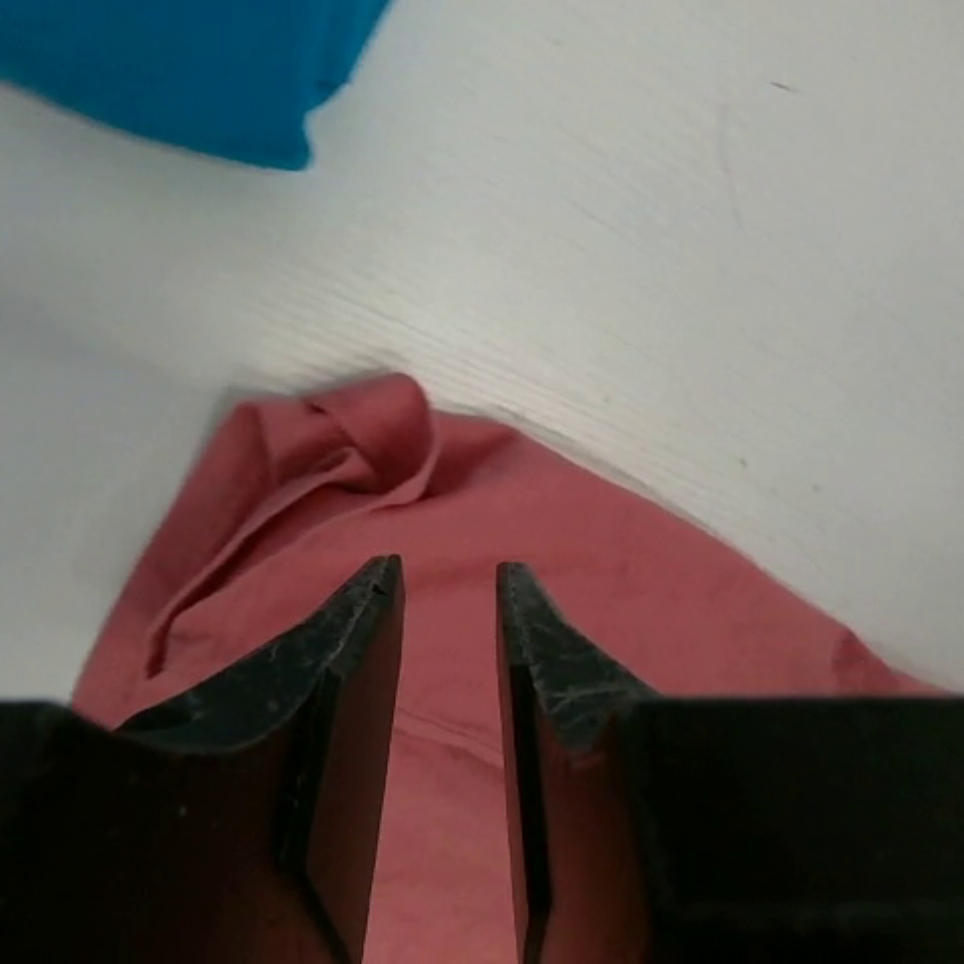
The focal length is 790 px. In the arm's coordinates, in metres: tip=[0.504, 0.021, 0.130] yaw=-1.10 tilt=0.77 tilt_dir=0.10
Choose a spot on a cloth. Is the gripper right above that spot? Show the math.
Cloth: at (304, 487)
Spot straight below the gripper: (358, 493)
Error right in the picture: about -0.016 m
Error up in the picture: about 0.004 m
Picture right, in the arm's axes = (cos(yaw), sin(yaw)) = (cos(-1.10), sin(-1.10)) = (0.454, -0.891)
Picture up, in the arm's axes = (-sin(yaw), cos(yaw)) = (0.891, 0.454)
Move = error right * picture right + error up * picture up = -0.016 * (0.454, -0.891) + 0.004 * (0.891, 0.454) = (-0.004, 0.016) m
Goal = tip + move = (0.504, 0.021) + (-0.004, 0.016) = (0.500, 0.037) m
Distance to move = sqrt((-0.004)^2 + 0.016^2) = 0.016 m
Lined up (within 0.02 m)? 0.016 < 0.02, so yes
